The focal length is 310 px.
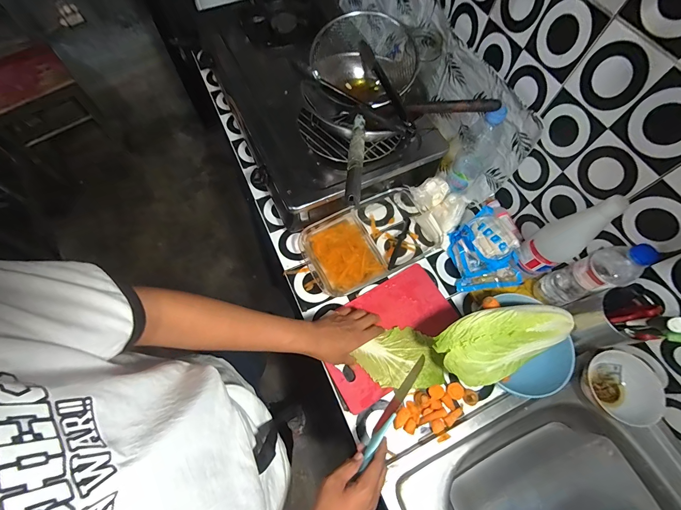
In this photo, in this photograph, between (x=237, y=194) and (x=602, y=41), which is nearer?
(x=602, y=41)

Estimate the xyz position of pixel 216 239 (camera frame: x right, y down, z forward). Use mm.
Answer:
(-651, -80, 1628)

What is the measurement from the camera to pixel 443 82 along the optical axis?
2.471ft

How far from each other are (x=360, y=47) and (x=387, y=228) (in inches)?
15.57

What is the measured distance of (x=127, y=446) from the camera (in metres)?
0.225

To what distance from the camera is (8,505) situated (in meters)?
0.151

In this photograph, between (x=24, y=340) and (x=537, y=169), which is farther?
(x=537, y=169)

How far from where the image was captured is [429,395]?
1.873 feet

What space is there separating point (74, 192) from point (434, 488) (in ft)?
6.701

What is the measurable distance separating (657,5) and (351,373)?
670 mm

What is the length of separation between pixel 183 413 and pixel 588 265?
0.619 meters

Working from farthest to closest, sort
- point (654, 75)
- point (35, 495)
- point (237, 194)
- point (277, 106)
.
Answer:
point (237, 194), point (277, 106), point (654, 75), point (35, 495)

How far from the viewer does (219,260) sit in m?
1.560

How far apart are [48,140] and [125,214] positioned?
0.524 m

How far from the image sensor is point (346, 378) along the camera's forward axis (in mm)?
582

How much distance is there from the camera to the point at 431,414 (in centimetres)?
56.0

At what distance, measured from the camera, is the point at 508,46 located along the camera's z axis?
57.7 cm

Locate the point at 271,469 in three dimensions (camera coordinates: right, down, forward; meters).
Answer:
(-0.109, 0.339, 0.490)

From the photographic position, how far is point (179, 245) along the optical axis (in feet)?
5.207

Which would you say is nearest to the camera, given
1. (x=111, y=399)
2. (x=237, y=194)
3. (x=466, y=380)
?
(x=111, y=399)

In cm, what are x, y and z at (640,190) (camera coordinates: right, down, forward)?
(44.4, -9.6, 45.9)

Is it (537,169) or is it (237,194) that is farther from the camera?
(237,194)

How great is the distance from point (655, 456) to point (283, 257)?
789 millimetres
